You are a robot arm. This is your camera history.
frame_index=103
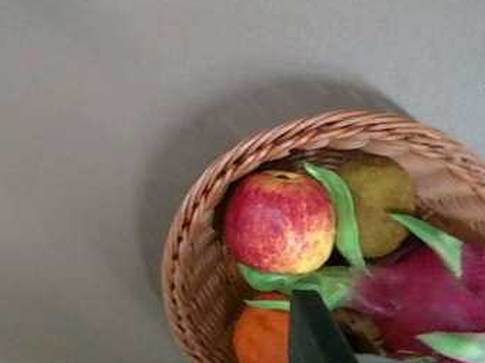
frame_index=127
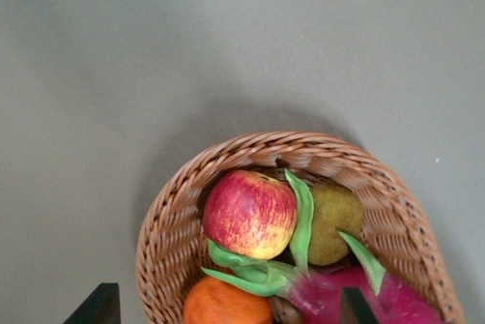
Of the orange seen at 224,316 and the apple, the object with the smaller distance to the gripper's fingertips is the apple.
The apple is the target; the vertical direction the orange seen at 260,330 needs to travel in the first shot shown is up.
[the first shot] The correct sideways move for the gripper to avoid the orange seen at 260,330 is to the left.
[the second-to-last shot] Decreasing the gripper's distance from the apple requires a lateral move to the right.
